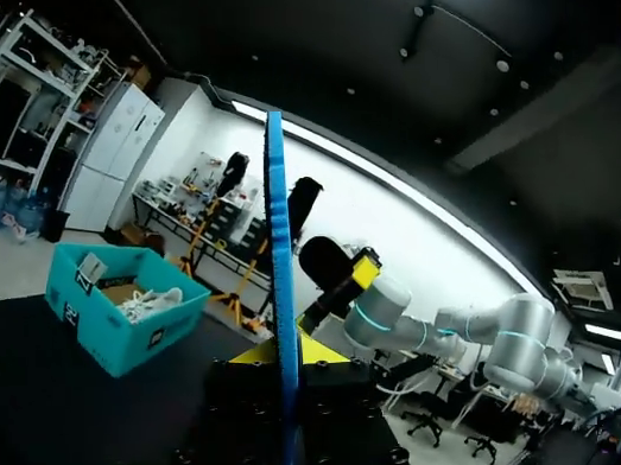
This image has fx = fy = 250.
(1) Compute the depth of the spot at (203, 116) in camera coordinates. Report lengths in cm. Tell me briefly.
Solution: The spot at (203, 116) has a depth from the camera of 344.9 cm.
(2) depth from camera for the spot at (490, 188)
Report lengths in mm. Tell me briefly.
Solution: The distance from the camera to the spot at (490, 188) is 3007 mm.
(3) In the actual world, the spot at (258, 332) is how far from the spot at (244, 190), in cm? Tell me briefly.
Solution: Going straight from the spot at (258, 332) to the spot at (244, 190) covers 196.1 cm.
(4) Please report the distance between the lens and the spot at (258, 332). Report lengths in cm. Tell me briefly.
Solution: The spot at (258, 332) appears at a camera distance of 220.2 cm.
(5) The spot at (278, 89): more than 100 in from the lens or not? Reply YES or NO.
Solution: YES
